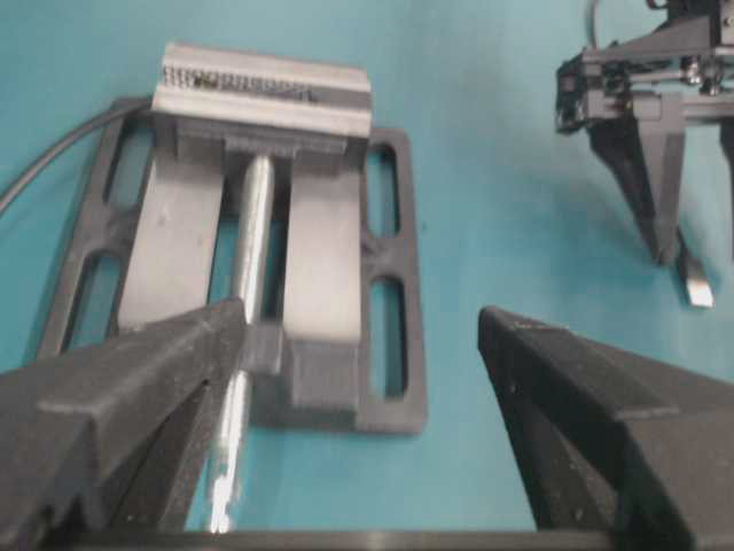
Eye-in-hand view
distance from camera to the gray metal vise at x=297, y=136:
33 centimeters
